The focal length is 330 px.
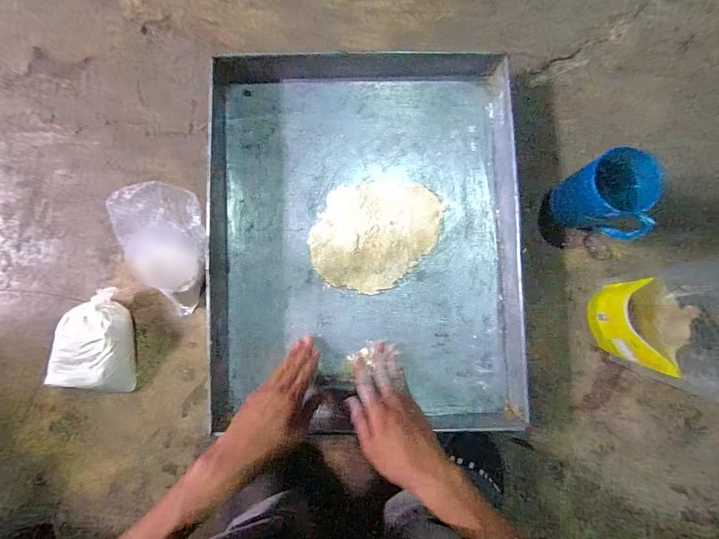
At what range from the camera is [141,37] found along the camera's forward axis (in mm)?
501

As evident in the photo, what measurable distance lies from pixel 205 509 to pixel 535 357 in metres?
0.454

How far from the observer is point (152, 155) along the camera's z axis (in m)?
0.496

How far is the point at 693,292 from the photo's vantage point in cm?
37.3

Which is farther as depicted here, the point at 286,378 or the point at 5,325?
the point at 5,325

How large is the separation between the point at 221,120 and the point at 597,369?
65.3cm

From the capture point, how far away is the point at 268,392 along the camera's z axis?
0.397 metres

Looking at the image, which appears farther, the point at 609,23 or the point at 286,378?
the point at 609,23

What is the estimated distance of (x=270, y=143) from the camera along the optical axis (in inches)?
19.56

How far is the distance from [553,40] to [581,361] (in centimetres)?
47.9

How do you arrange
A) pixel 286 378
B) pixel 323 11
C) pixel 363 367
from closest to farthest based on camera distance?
pixel 286 378, pixel 363 367, pixel 323 11

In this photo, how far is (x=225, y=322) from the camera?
18.85 inches

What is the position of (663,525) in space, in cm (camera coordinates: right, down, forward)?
(42.3, 35.7, 46.0)

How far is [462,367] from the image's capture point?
480mm

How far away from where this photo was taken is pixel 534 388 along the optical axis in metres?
0.488

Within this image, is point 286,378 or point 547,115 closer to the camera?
point 286,378

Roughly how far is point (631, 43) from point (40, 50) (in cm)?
86.7

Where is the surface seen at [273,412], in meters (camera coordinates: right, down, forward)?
(-0.097, 0.162, 0.377)

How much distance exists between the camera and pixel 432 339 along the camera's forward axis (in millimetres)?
484

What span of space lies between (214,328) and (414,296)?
0.290 m

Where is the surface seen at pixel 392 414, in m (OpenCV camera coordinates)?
(0.037, 0.165, 0.380)

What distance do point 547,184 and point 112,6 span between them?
69.2cm

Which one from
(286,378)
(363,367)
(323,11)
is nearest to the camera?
(286,378)
